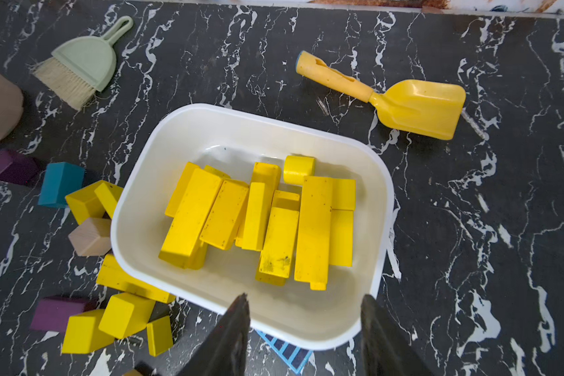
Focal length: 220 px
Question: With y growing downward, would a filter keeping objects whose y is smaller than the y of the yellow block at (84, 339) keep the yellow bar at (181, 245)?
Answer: Yes.

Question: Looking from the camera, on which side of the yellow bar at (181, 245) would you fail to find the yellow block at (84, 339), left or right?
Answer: Right.

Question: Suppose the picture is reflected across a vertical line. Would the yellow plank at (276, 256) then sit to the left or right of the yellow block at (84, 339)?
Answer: Left.

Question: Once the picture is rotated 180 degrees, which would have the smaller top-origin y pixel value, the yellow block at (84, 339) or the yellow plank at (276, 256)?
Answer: The yellow block.

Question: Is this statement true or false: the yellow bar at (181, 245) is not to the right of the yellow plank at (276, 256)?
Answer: True.

